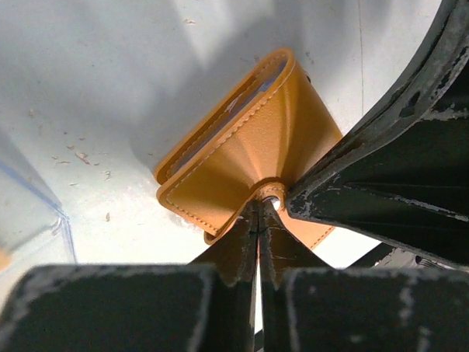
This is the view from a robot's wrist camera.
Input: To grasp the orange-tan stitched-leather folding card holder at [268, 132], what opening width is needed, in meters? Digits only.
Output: 0.05
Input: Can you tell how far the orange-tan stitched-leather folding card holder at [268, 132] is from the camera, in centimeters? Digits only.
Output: 14
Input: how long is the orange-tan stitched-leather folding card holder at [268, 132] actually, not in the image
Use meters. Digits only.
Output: 0.08
